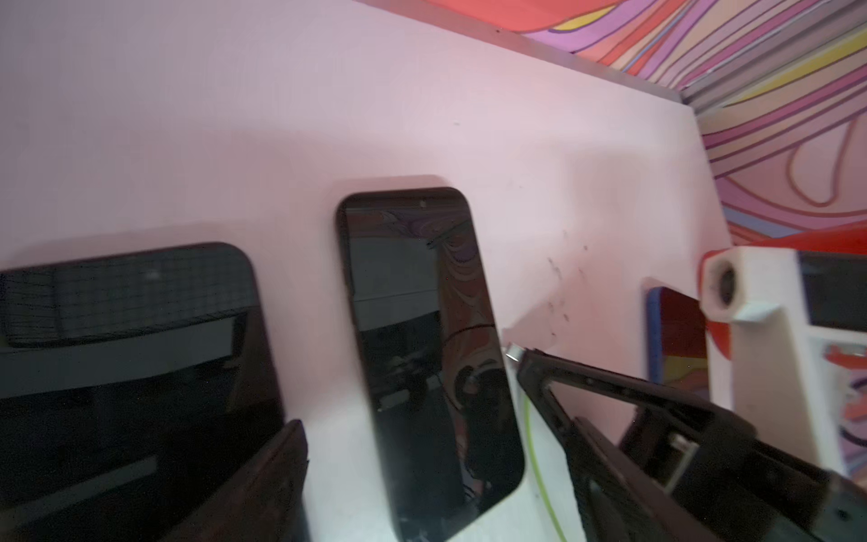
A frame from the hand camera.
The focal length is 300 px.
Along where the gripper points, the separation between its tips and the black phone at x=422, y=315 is 0.055m.
